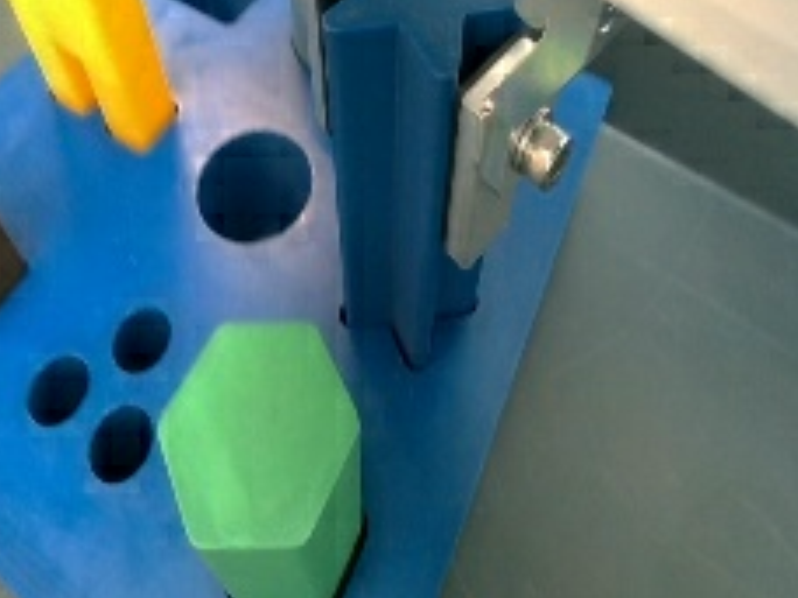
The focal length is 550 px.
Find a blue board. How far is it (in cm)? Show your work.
Location: (106, 232)
Opposite edges: (30, 260), (496, 421)
Span in pixels = sqrt((496 - 30)**2 + (421 - 260)**2) = 493 px
Physical span ~ 16.4 cm
Depth = focal length * physical span / span in pixels = 550 * 16.4 / 493 = 18.3 cm
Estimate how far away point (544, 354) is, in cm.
23.2
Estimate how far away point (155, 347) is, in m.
0.193
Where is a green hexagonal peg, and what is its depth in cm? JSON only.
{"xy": [260, 438], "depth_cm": 11.0}
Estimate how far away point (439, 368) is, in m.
0.174
